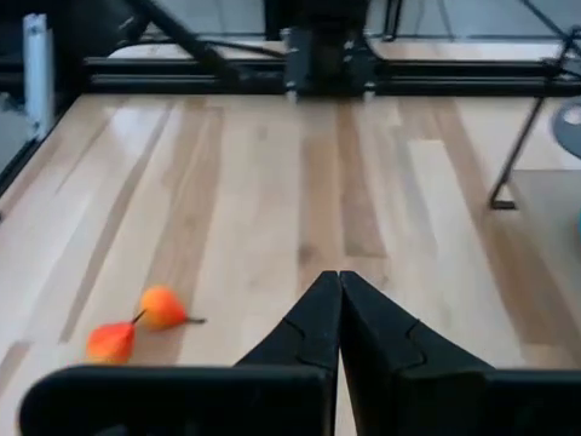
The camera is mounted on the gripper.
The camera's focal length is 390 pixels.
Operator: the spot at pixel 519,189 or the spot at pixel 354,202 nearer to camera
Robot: the spot at pixel 519,189
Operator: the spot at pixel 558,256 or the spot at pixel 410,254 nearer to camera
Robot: the spot at pixel 558,256
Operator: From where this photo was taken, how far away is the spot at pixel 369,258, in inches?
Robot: ~14.2 inches
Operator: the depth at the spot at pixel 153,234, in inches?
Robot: ~15.2 inches
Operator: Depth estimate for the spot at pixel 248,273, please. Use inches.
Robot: ~13.9 inches
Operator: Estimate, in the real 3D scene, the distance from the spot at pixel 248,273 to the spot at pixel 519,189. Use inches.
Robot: ~10.2 inches
